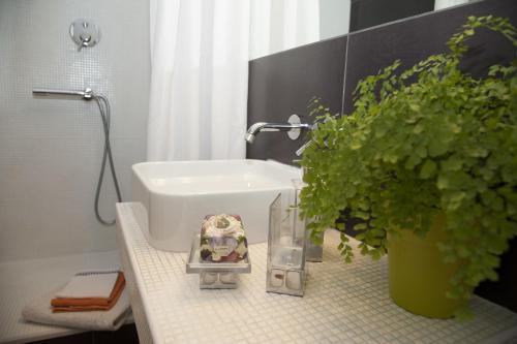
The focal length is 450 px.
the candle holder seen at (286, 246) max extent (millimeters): 216
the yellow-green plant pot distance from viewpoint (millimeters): 761
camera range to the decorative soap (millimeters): 854
